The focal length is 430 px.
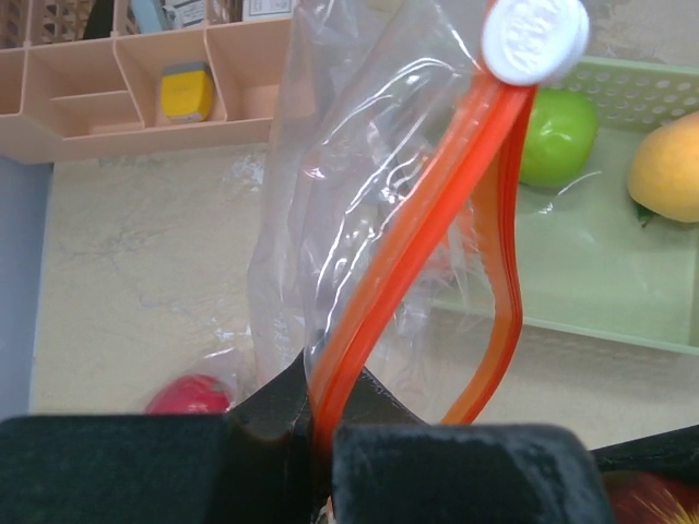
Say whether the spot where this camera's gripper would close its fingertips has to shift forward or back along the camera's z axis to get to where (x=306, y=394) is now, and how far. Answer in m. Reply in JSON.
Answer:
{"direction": "back", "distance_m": 0.060}

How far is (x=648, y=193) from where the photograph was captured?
335mm

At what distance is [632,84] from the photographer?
1.085 feet

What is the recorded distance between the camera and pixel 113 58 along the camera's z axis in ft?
1.22

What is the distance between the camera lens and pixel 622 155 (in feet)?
1.26

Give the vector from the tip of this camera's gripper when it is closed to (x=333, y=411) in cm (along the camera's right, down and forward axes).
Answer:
(0.4, 0.2, -7.0)

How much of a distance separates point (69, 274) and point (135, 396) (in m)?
0.14

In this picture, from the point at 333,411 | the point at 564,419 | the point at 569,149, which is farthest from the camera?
the point at 564,419

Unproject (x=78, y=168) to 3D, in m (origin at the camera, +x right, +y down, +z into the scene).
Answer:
(-0.290, -0.102, 0.439)

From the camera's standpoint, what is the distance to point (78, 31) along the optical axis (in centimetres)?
42.0

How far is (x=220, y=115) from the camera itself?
39.9 centimetres

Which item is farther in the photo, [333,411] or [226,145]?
[226,145]

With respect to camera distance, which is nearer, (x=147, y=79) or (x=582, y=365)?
(x=582, y=365)

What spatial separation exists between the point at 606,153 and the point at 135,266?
45.9 centimetres

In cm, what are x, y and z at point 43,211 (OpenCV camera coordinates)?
(-34.4, -6.0, 46.2)

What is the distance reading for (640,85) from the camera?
0.33m

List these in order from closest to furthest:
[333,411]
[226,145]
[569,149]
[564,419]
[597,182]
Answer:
[333,411], [569,149], [564,419], [597,182], [226,145]

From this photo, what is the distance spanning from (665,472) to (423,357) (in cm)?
27.6

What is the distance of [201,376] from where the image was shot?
12.99 inches

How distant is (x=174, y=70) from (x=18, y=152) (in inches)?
7.30

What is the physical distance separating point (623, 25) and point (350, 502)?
0.53 m

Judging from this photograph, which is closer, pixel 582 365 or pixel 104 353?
pixel 582 365

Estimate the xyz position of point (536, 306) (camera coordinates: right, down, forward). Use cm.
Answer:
(15.9, 3.5, 37.0)

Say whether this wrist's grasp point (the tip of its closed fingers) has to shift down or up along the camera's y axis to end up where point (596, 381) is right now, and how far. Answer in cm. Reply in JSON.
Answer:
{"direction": "down", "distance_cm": 7.3}

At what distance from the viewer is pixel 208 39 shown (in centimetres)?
35.1

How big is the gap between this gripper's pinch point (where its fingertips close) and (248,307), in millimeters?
264

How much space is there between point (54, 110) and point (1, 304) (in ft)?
0.65
